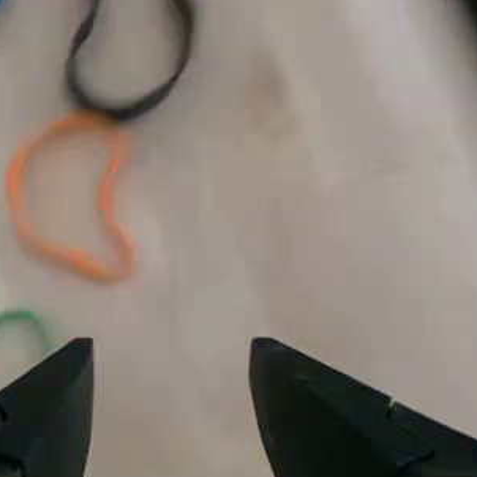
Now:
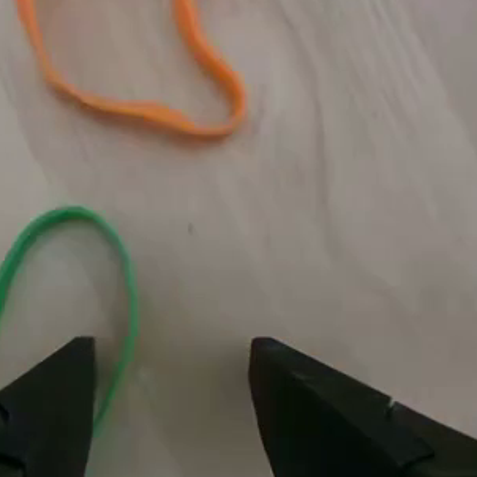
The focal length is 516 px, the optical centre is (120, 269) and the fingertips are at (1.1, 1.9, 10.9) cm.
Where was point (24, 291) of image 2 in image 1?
out of view
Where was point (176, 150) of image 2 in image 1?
[90, 283]
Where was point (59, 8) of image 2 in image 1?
[30, 186]
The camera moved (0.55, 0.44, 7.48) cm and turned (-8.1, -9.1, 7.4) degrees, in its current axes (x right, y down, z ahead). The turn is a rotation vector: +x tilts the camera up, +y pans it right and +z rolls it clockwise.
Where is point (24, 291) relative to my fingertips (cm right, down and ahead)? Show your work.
Same point in image 1: out of view, so can't triangulate
Depth: about 11.3 cm
Right of the camera = (x - centre x) * depth / focal length = (24 - 120) * 11.3 / 516 = -2.1 cm
Down from the camera = (y - centre y) * depth / focal length = (291 - 269) * 11.3 / 516 = 0.5 cm
Offset = (right, down, depth) - fingertips = (-2.1, 0.5, 11.3) - (1.1, 1.9, 10.9) = (-3.2, -1.4, 0.4) cm
Is that point where the fingertips would close? maybe
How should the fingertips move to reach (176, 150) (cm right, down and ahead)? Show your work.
Same point in image 1: (90, 283)
Lens distortion: small
Without the rotation = (90, 283) rotated by (8.1, 9.1, -7.4) degrees = (169, 208)
Shift in y = 208 - 150 = 58 px
Pixels from centre = 208 - 269 = -61 px
Depth = (focal length * move down - pixels from centre * move ahead) / shift = (516 * 0.44 - (-61) * 7.48) / 58 = (227.04 - (-456.28)) / 58 = 683.32 / 58 = 11.8 cm
Right of the camera = (x - centre x) * depth / focal length = (176 - 120) * 11.8 / 516 = 1.3 cm
Down from the camera = (y - centre y) * depth / focal length = (150 - 269) * 11.8 / 516 = -2.7 cm
Offset = (right, down, depth) - fingertips = (1.3, -2.7, 11.8) - (1.1, 1.9, 10.9) = (0.2, -4.6, 0.9) cm
Is that point where the fingertips would close? no
